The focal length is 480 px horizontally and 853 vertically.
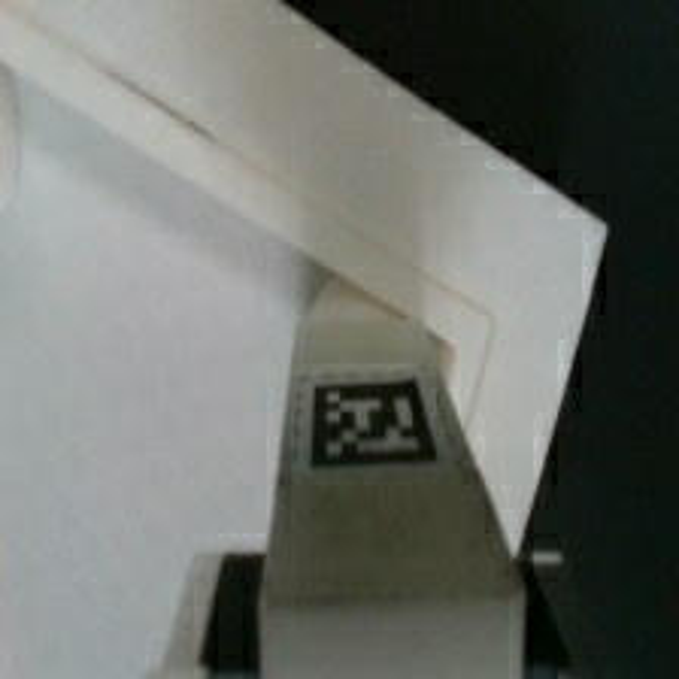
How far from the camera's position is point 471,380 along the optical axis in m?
0.118

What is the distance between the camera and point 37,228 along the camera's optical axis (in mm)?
133

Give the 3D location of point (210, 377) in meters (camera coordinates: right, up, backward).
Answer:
(-0.040, -0.007, -0.142)

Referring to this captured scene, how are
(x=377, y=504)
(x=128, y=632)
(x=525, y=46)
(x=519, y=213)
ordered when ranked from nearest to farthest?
(x=377, y=504) < (x=519, y=213) < (x=525, y=46) < (x=128, y=632)

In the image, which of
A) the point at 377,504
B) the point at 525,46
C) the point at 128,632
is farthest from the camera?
the point at 128,632

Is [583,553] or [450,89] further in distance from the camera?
[583,553]

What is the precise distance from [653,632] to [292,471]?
152 mm

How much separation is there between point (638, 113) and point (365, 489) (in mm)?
115

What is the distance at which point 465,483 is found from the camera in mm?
69

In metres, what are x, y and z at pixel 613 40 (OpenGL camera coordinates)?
(0.074, 0.046, -0.133)

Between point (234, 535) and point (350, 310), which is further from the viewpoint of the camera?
point (234, 535)

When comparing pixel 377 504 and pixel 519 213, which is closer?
pixel 377 504

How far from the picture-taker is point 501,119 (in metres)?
0.135

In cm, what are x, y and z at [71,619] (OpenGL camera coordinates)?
(-8.7, -5.1, -15.3)

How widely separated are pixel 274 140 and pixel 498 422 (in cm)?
6.7

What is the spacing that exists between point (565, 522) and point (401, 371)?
0.092 m

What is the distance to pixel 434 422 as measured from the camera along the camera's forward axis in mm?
80

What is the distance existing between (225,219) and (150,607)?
75mm

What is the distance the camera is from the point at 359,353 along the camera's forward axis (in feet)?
0.321

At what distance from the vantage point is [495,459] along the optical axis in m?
0.121

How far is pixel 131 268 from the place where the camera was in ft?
0.446

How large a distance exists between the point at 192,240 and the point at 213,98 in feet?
0.118

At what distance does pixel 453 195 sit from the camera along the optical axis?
111 mm
